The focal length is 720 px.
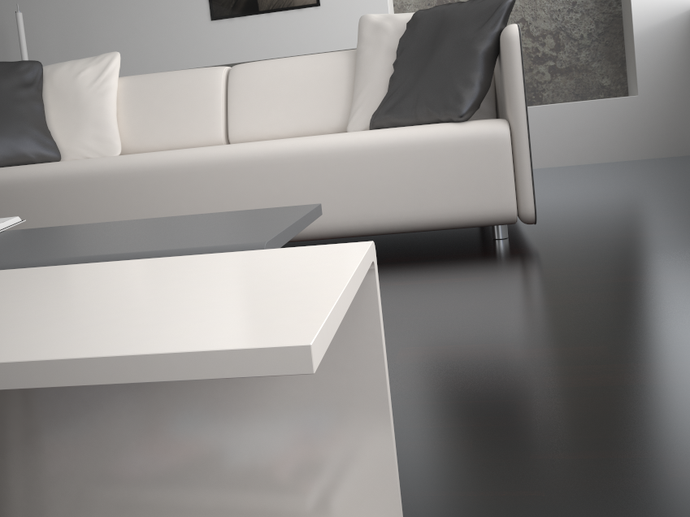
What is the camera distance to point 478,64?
2167 millimetres

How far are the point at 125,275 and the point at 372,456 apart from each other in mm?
278

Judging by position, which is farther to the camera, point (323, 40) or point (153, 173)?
point (323, 40)

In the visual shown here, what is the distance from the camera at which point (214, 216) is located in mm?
959

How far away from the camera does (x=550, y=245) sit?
82.2 inches

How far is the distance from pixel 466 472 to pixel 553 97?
4084 millimetres

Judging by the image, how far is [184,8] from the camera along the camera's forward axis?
460 cm

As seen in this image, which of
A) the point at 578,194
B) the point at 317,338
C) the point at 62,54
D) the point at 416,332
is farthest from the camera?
the point at 62,54

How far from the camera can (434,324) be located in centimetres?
146

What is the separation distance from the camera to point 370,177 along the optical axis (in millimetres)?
2186

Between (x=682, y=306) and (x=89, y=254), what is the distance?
1.13 metres

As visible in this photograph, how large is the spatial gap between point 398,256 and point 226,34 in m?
2.98

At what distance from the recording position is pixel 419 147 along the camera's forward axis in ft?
7.04

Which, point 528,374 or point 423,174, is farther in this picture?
point 423,174

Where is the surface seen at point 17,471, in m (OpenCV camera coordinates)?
(-0.32, 0.21, 0.74)

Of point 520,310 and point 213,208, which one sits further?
point 213,208

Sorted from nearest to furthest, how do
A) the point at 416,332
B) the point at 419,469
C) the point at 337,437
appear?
the point at 337,437
the point at 419,469
the point at 416,332

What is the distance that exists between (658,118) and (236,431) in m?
4.15

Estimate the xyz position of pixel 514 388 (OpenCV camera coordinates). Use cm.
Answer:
(25, 19, 110)

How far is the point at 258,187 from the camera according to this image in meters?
2.24

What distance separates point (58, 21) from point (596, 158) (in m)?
3.69

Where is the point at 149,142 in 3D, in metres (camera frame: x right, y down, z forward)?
(-0.78, -0.46, 2.85)

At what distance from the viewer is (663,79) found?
415cm
